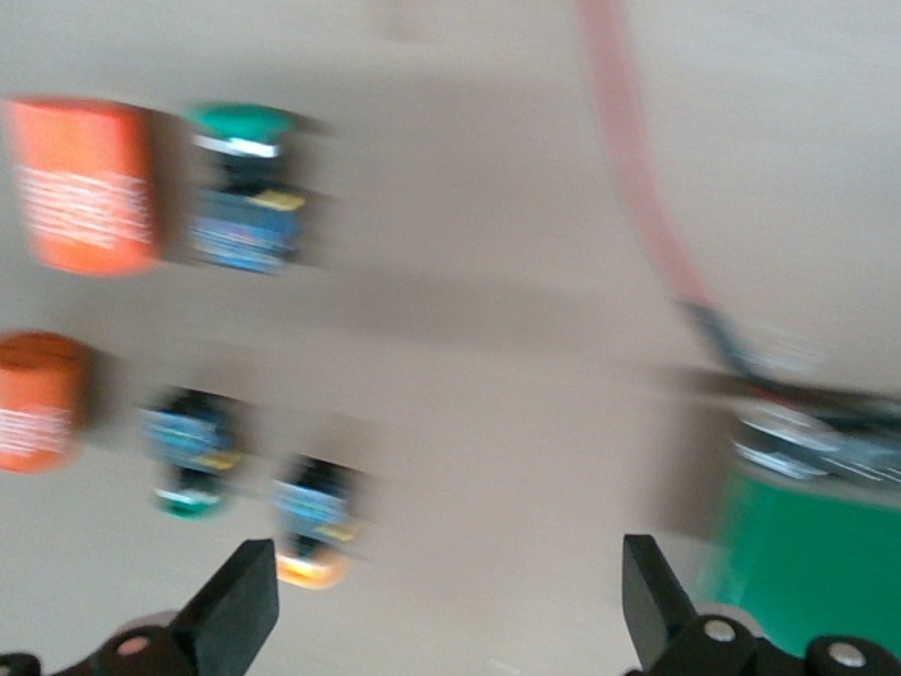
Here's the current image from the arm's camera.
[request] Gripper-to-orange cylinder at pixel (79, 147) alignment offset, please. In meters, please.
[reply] 0.185 m left and 0.138 m up, roughly.
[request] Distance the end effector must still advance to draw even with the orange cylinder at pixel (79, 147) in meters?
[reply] Still 0.125 m.
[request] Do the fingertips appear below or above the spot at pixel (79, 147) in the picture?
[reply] In the picture, the fingertips are below the spot at pixel (79, 147).
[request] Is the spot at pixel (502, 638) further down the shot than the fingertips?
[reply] Yes.
